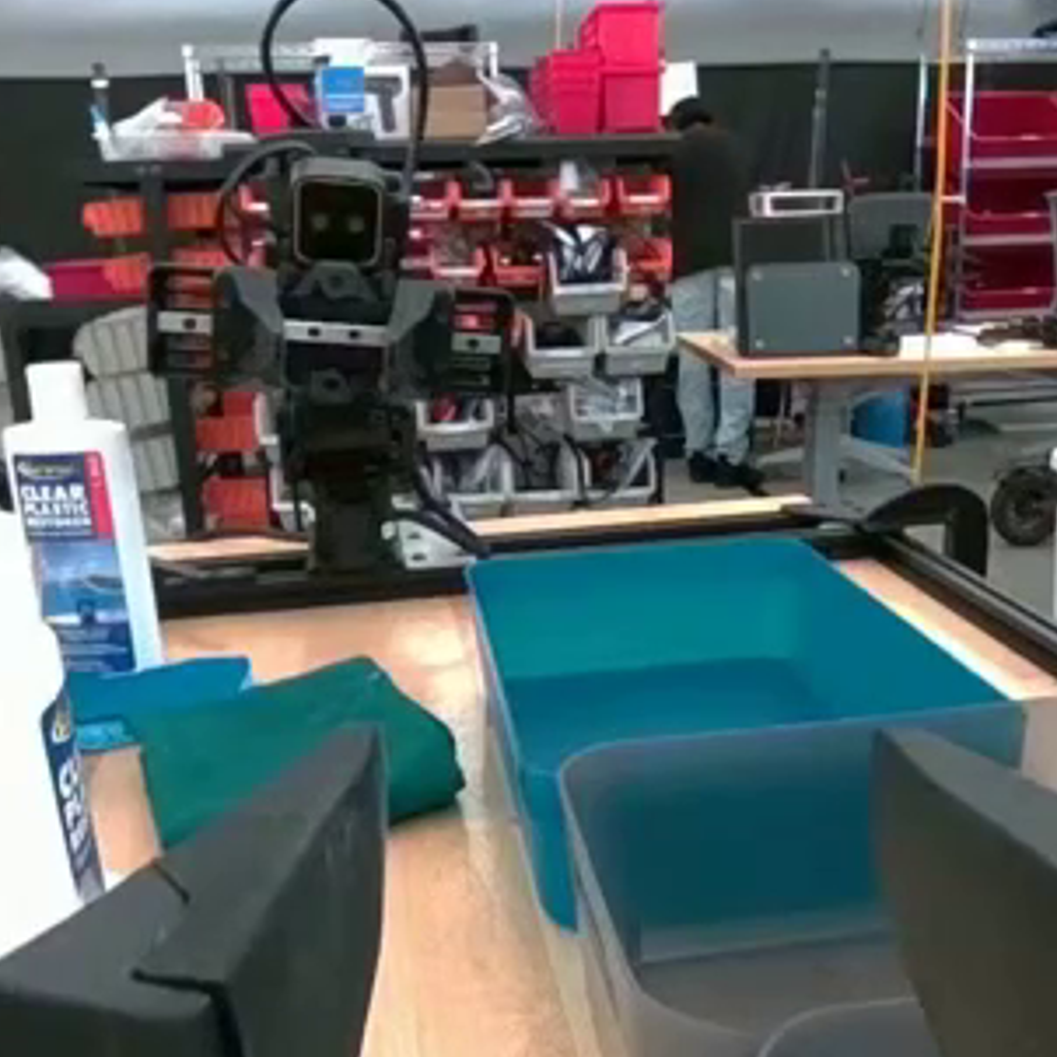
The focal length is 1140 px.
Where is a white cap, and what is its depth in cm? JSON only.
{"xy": [61, 383], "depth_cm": 57.5}
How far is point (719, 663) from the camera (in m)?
0.635
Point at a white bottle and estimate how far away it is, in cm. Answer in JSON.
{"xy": [68, 463], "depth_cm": 55.0}
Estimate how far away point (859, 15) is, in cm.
491.5
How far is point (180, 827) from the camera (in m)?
0.448
